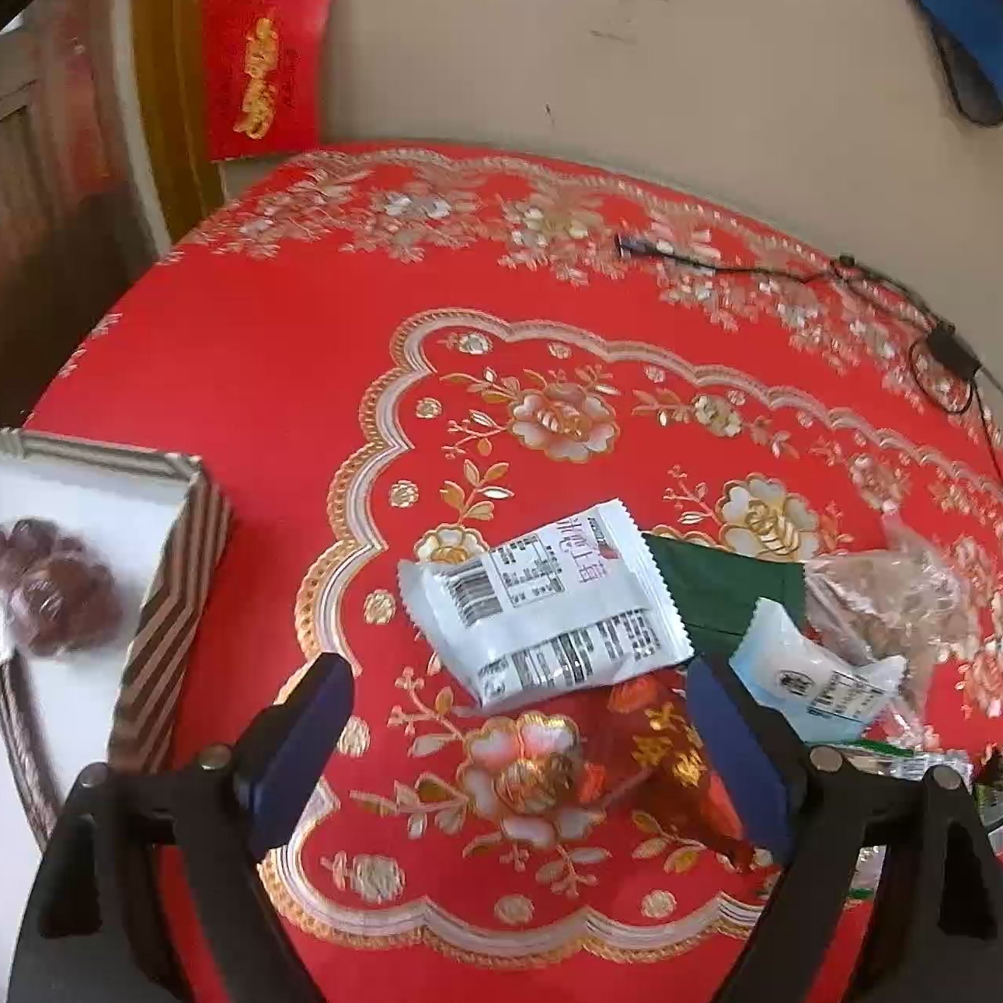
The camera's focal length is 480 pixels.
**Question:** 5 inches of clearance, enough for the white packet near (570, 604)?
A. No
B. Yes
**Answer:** B. Yes

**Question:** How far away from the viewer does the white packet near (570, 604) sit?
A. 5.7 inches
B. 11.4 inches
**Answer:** A. 5.7 inches

